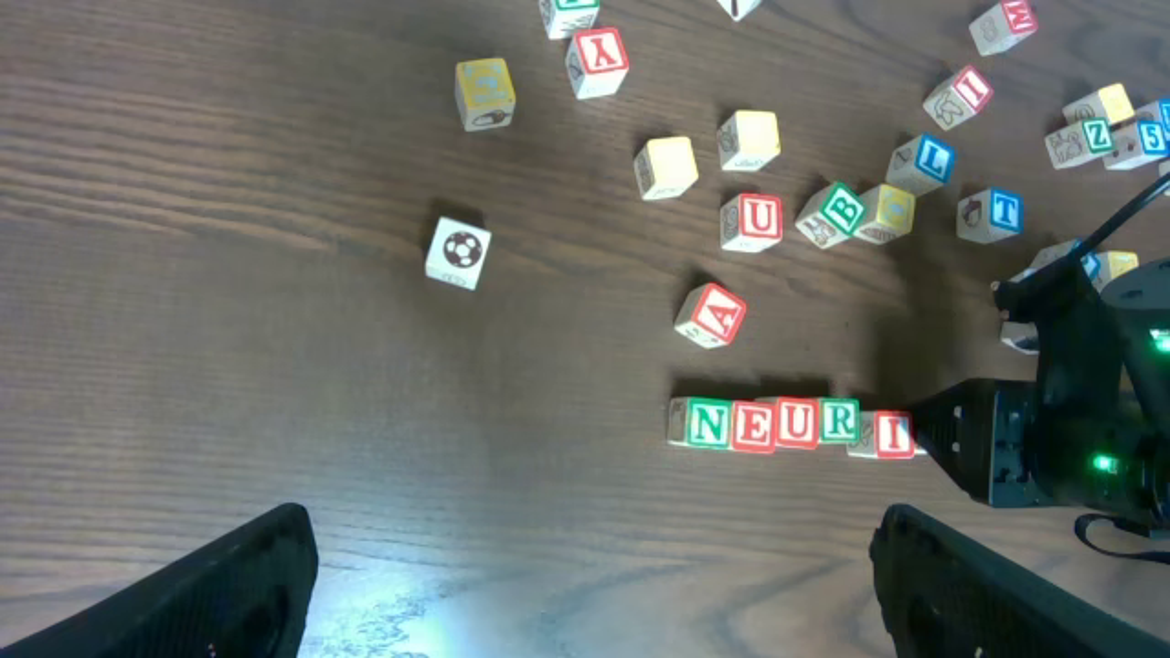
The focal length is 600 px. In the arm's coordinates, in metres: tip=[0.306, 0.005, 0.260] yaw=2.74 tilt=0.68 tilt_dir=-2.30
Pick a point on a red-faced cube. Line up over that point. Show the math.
Red-faced cube: at (754, 211)
Where the gripper would land: (470, 464)
Offset right in the picture ~ 0.172 m
Offset up in the picture ~ 0.164 m
Picture right, in the arm's axes = (cos(yaw), sin(yaw)) = (cos(2.74), sin(2.74)) = (-0.920, 0.391)
Picture up, in the arm's axes = (-sin(yaw), cos(yaw)) = (-0.391, -0.920)
Move = offset right * picture right + offset up * picture up = 0.172 * (-0.920, 0.391) + 0.164 * (-0.391, -0.920) = (-0.222, -0.084) m
New position = tip + move = (0.306, 0.005) + (-0.222, -0.084) = (0.084, -0.079) m
Distance to move = sqrt((-0.222)**2 + (-0.084)**2) = 0.237 m
Lined up before the move (within 0.02 m)? 0.237 >= 0.02, so no
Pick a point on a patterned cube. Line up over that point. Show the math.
Patterned cube: at (713, 313)
Where the gripper would land: (470, 464)
Offset right in the picture ~ 0.143 m
Offset up in the picture ~ 0.094 m
Picture right, in the arm's axes = (cos(yaw), sin(yaw)) = (cos(2.74), sin(2.74)) = (-0.920, 0.391)
Picture up, in the arm's axes = (-sin(yaw), cos(yaw)) = (-0.391, -0.920)
Move = offset right * picture right + offset up * picture up = 0.143 * (-0.920, 0.391) + 0.094 * (-0.391, -0.920) = (-0.168, -0.031) m
New position = tip + move = (0.306, 0.005) + (-0.168, -0.031) = (0.138, -0.026) m
Distance to move = sqrt((-0.168)**2 + (-0.031)**2) = 0.171 m
Lined up before the move (within 0.02 m)? 0.171 >= 0.02, so no
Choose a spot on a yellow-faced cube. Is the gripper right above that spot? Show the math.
Yellow-faced cube: at (485, 94)
Where the gripper would land: (470, 464)
Offset right in the picture ~ -0.004 m
Offset up in the picture ~ 0.219 m
Picture right, in the arm's axes = (cos(yaw), sin(yaw)) = (cos(2.74), sin(2.74)) = (-0.920, 0.391)
Picture up, in the arm's axes = (-sin(yaw), cos(yaw)) = (-0.391, -0.920)
Move = offset right * picture right + offset up * picture up = -0.004 * (-0.920, 0.391) + 0.219 * (-0.391, -0.920) = (-0.082, -0.203) m
New position = tip + move = (0.306, 0.005) + (-0.082, -0.203) = (0.224, -0.198) m
Distance to move = sqrt((-0.082)**2 + (-0.203)**2) = 0.219 m
Lined up (within 0.02 m)? 0.219 >= 0.02, so no
